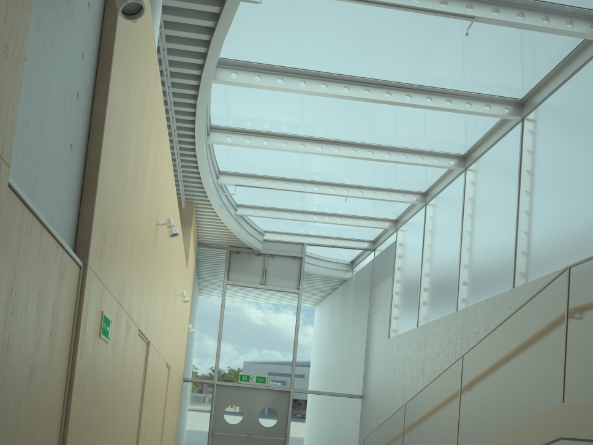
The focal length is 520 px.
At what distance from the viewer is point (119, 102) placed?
328 cm

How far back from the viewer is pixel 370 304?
1401cm

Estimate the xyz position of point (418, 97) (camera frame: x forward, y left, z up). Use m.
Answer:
(8.10, -1.70, 1.66)

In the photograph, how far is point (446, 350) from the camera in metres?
8.93

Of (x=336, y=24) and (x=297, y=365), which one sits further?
(x=297, y=365)

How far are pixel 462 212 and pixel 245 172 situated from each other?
419 cm

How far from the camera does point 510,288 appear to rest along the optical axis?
7.47 meters

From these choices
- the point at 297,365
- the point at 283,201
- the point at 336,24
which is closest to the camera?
the point at 336,24

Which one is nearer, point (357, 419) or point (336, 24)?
point (336, 24)

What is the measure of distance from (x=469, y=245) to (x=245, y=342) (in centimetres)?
648

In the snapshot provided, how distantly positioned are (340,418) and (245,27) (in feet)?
30.9

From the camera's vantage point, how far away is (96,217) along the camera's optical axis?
2.82 metres

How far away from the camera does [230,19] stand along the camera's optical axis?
6.08 meters

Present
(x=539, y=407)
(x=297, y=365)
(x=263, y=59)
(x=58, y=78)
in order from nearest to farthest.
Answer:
(x=58, y=78)
(x=539, y=407)
(x=263, y=59)
(x=297, y=365)

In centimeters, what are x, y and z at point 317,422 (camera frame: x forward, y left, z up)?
(1277, -54, -504)

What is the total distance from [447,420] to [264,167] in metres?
6.65

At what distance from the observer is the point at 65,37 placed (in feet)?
8.18

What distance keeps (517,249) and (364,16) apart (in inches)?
140

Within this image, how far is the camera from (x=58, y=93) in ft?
7.89

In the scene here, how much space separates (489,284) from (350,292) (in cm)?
630

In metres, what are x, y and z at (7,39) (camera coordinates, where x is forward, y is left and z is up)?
(1.69, 0.82, 0.49)

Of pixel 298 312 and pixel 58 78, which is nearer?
pixel 58 78

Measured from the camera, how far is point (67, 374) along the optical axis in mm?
2446
